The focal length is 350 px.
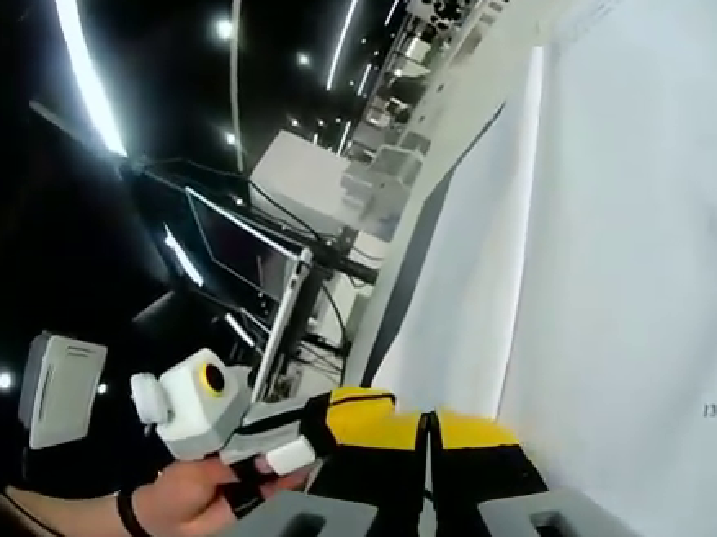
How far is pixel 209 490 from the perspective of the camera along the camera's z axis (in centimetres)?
20.5

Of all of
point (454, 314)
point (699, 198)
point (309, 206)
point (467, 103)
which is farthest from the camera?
point (309, 206)

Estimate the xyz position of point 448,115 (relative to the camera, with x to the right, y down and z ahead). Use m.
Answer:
(0.189, -0.342, 0.694)

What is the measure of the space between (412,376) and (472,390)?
0.299 feet

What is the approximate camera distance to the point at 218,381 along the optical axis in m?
0.245

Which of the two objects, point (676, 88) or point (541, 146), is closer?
point (676, 88)

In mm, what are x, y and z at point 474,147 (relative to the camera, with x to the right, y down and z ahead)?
(113, -123, 318)

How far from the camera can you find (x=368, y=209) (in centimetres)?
431.5

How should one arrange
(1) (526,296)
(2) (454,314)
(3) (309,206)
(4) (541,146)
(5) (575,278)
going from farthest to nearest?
(3) (309,206) > (2) (454,314) > (4) (541,146) > (1) (526,296) > (5) (575,278)

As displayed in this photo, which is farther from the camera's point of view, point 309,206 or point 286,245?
point 309,206

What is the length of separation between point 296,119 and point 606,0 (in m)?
5.421

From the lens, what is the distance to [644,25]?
0.269 feet

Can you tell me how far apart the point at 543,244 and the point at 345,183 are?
4.125 metres

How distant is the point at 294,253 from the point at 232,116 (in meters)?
3.849

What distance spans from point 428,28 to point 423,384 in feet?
18.276

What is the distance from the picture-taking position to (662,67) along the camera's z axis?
69 mm

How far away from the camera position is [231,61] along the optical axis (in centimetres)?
292.7

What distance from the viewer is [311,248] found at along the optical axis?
58.9 centimetres

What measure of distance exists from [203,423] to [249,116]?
462.8 centimetres

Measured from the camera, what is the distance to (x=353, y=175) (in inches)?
152.94

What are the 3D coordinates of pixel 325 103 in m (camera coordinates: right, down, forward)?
(-0.590, -2.548, 4.951)

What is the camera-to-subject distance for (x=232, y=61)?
9.622 ft

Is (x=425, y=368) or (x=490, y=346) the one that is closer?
(x=490, y=346)
